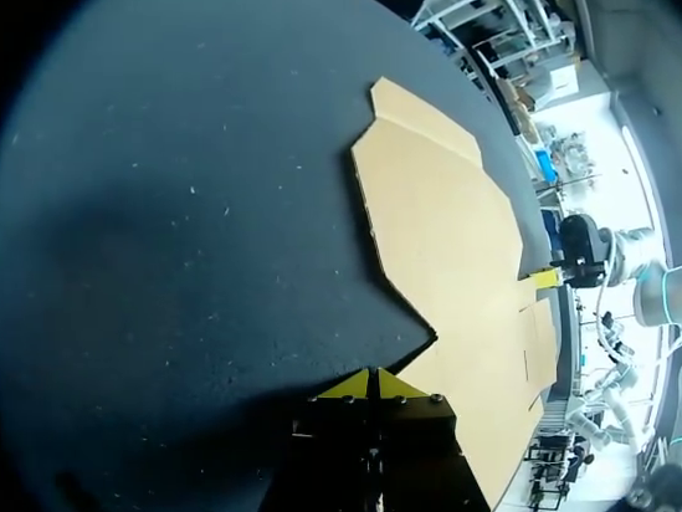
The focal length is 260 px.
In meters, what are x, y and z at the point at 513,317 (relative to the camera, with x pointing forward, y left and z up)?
(0.228, -0.182, -0.063)

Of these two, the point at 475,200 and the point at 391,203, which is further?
the point at 475,200

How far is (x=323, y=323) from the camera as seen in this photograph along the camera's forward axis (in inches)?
3.79

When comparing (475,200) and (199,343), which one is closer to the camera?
(199,343)

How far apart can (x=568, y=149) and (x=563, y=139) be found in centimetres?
19.8

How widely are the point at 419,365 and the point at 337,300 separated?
2.36 inches

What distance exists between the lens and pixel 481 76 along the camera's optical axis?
1.07 meters

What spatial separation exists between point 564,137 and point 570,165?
537 millimetres

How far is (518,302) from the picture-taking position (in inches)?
9.77

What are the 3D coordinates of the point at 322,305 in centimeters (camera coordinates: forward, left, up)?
(9.8, 0.7, -1.9)

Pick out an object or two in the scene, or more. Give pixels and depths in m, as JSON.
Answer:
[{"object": "cardboard", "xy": [442, 228], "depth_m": 0.167}]

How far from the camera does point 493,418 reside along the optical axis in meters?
0.17

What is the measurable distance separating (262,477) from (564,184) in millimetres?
4629

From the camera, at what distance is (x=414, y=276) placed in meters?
0.13

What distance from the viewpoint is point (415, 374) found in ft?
0.39

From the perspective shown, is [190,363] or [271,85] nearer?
[190,363]

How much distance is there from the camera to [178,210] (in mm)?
73

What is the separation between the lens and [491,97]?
1.06m
